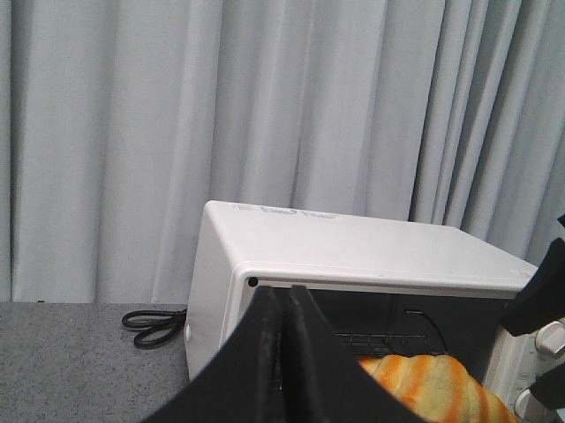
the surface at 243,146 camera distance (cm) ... 68.4
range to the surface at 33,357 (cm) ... 49.6
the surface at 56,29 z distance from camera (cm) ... 54.0
